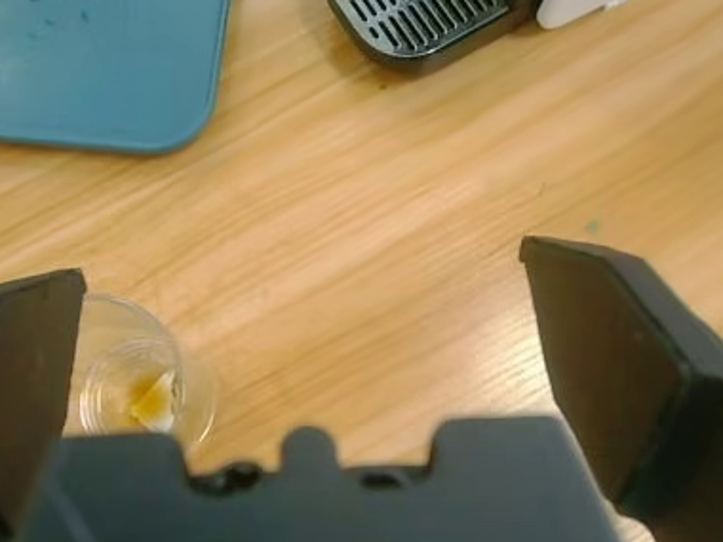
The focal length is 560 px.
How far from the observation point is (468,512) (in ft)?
0.163

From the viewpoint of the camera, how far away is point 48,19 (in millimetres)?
320

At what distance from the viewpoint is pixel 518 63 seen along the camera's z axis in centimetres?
33.1

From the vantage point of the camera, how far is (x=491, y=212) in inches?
12.14

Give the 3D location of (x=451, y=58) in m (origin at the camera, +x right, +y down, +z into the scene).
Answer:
(0.048, -0.114, 0.319)

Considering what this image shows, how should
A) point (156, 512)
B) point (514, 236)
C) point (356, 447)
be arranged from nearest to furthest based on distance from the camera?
point (156, 512) < point (356, 447) < point (514, 236)

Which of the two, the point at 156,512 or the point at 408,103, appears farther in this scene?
the point at 408,103

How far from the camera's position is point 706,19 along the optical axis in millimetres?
345

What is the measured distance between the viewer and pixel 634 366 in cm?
8.6

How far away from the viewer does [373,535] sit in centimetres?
4.7

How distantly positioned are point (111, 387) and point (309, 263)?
11.9 centimetres

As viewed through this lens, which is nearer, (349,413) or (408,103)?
(349,413)

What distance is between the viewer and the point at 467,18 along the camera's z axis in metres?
0.309

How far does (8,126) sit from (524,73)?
0.287 m

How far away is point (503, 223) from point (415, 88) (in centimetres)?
9.0

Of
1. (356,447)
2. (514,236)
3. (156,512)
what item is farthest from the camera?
(514,236)

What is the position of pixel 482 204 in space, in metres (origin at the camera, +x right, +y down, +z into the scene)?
(0.063, -0.035, 0.309)

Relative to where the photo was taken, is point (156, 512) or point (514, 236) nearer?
point (156, 512)

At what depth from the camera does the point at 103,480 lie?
0.168 feet

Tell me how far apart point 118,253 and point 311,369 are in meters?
0.119

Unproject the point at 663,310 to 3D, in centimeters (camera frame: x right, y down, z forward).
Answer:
(4.3, 0.6, 8.6)

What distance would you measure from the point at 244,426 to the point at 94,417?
7.6 centimetres

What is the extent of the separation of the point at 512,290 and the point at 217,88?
0.626ft
